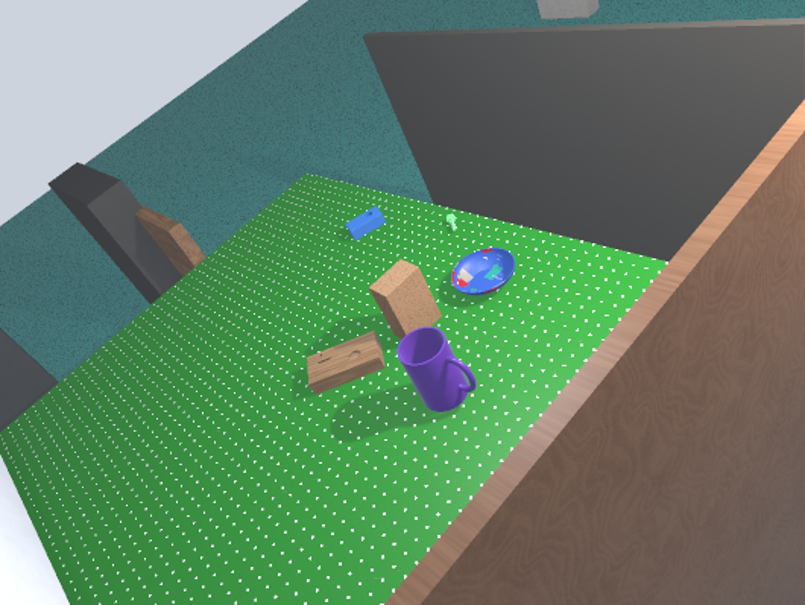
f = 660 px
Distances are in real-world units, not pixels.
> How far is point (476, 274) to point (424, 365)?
32.6 centimetres
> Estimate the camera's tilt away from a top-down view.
52 degrees
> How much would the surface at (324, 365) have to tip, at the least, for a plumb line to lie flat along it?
89 degrees
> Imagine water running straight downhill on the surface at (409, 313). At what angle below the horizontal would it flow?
90 degrees
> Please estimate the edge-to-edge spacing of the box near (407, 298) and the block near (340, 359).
2.9 centimetres
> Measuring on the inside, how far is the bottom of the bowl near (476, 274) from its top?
2.7 centimetres
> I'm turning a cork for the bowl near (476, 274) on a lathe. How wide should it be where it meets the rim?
11.5 centimetres
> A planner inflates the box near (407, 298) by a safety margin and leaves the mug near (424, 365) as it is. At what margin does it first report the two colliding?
9.9 centimetres
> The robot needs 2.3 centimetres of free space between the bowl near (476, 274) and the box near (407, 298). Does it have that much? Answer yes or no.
yes
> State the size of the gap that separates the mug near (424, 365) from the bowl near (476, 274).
15.6 centimetres
